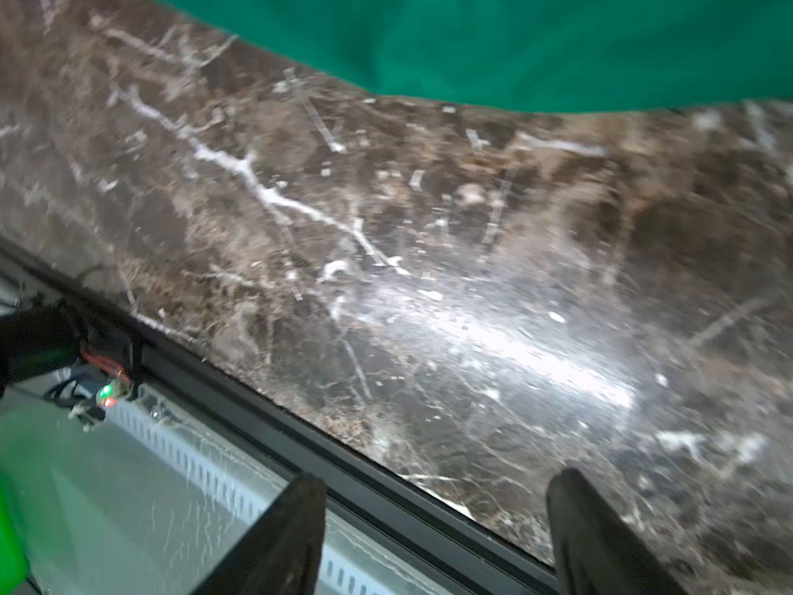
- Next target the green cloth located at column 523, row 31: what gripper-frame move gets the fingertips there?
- Right 0.040 meters, up 0.108 meters, forward 0.145 meters
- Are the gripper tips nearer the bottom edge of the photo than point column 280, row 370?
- Yes
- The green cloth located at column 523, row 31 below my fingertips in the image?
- No
